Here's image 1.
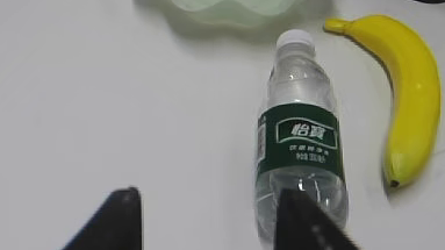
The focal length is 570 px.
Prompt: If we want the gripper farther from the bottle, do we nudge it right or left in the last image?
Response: left

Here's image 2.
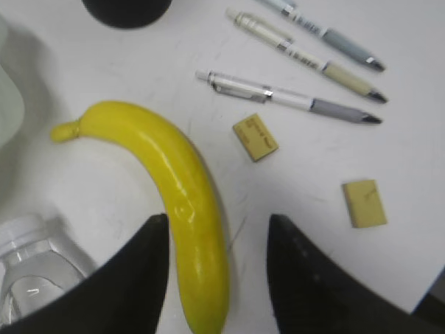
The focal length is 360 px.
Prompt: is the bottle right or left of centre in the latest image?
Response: left

